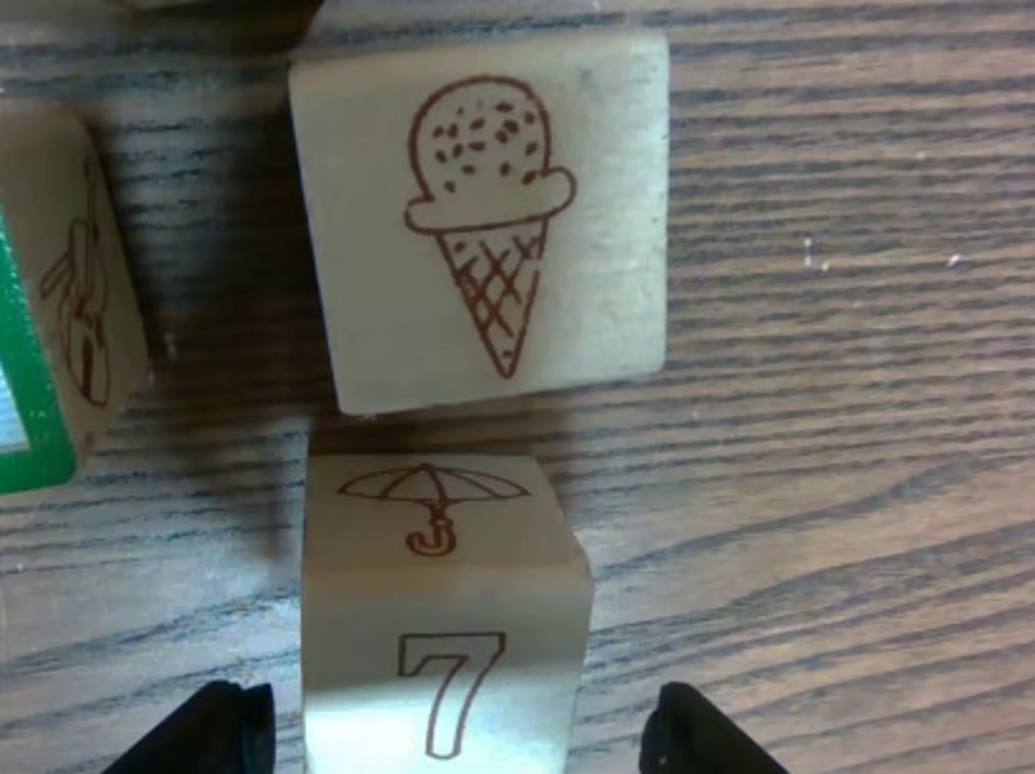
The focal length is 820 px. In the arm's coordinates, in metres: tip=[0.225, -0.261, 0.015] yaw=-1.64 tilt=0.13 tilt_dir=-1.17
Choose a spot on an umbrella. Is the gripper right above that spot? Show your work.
Umbrella: at (432, 487)
Where the gripper would land: (423, 731)
Gap right in the image ≈ 0.002 m
Gap up in the image ≈ 0.024 m
Image right, in the arm's axes = (cos(yaw), sin(yaw)) = (cos(-1.64), sin(-1.64)) = (-0.069, -0.998)
Image up, in the arm's axes = (-sin(yaw), cos(yaw)) = (0.998, -0.069)
Move = gap right × image right + gap up × image up = 0.002 × (-0.069, -0.998) + 0.024 × (0.998, -0.069) = (0.024, -0.004) m
Target = tip + move = (0.225, -0.261) + (0.024, -0.004) = (0.249, -0.265) m
Distance to move = √(0.024² + (-0.004)²) = 0.024 m
Lined up (within 0.02 m)? 0.024 ≥ 0.02, so no
